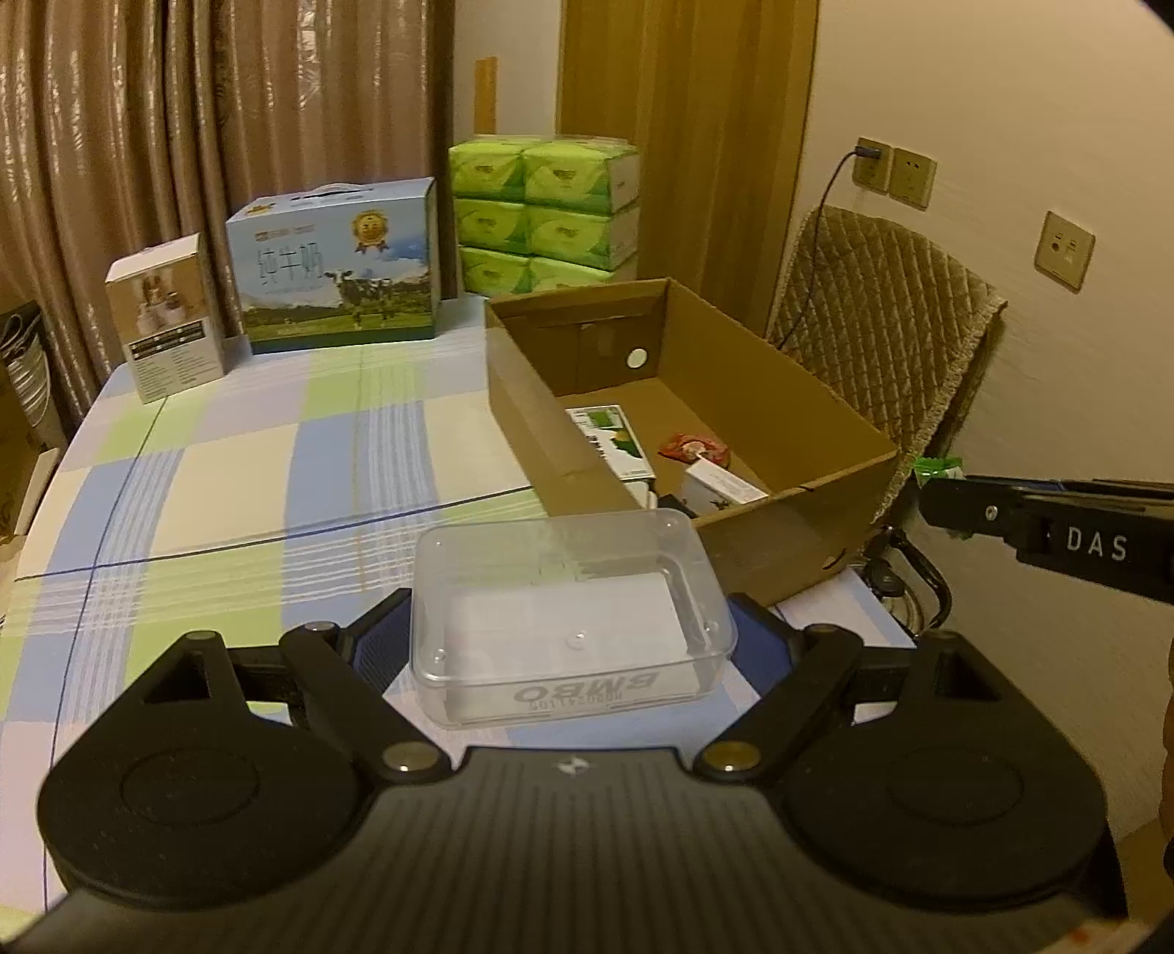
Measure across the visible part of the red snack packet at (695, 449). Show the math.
Physical size ~ 7.0 cm
Endpoints: (660, 446), (729, 453)
Apparent size = sqrt((729 - 660)**2 + (453 - 446)**2) = 69 px
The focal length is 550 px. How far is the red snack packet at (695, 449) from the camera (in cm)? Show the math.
Depth = focal length * physical size / apparent size = 550 * 7.0 / 69 = 55.8 cm
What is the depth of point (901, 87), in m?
0.623
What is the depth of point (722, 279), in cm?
101.0
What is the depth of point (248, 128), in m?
1.078
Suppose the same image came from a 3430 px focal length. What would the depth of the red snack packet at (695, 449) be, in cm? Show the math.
Depth = focal length * physical size / apparent size = 3430 * 7.0 / 69 = 348.0 cm
